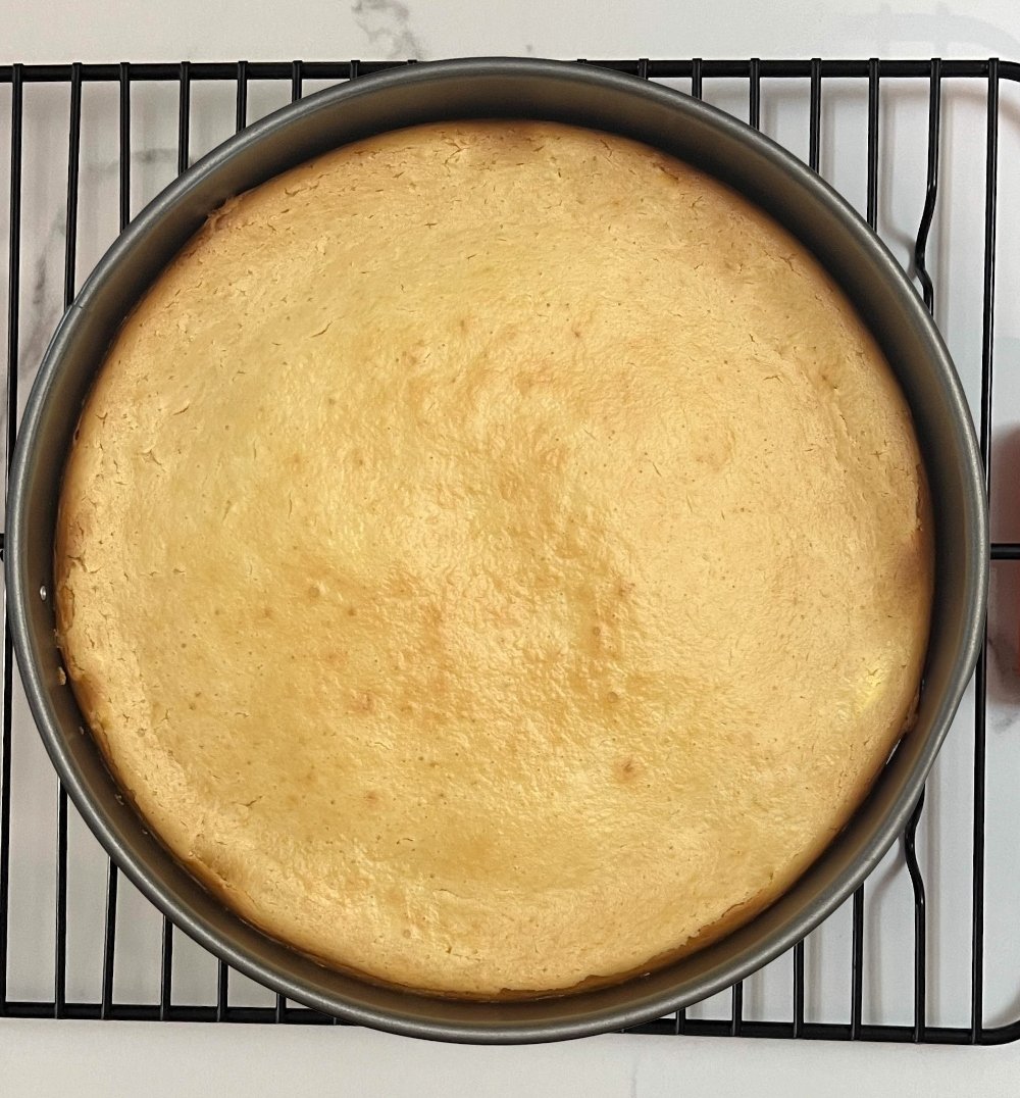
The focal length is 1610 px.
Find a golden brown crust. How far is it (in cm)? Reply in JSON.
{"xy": [498, 558], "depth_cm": 40.6}
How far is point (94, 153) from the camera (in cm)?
50.8
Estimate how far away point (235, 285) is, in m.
0.416
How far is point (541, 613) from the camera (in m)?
0.406
